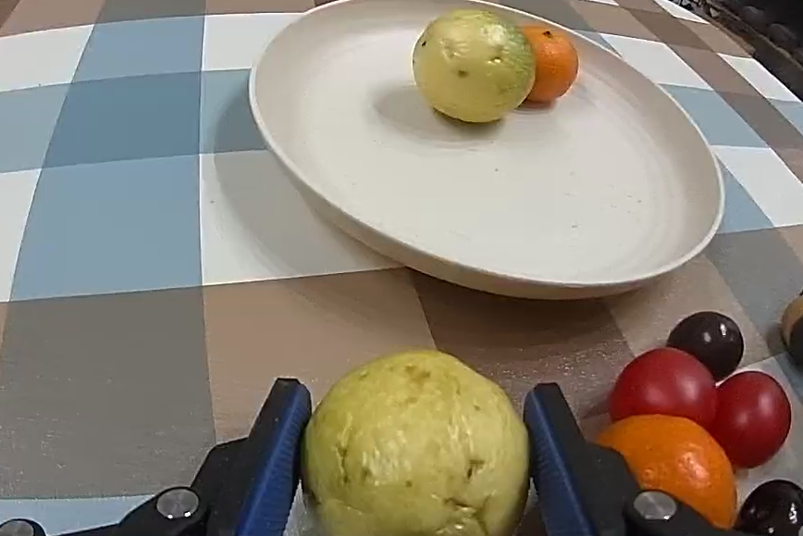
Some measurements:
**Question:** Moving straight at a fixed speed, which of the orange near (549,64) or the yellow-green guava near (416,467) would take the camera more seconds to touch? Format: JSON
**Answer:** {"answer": "the orange"}

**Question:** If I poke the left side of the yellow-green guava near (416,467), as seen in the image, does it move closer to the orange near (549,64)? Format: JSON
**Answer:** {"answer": "yes"}

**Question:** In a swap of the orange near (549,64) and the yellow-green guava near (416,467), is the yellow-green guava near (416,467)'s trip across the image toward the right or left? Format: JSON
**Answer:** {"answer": "right"}

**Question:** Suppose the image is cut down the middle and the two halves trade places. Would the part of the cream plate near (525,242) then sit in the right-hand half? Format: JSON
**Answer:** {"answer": "no"}

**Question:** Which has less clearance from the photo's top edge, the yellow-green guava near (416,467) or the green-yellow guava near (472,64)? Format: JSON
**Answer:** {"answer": "the green-yellow guava"}

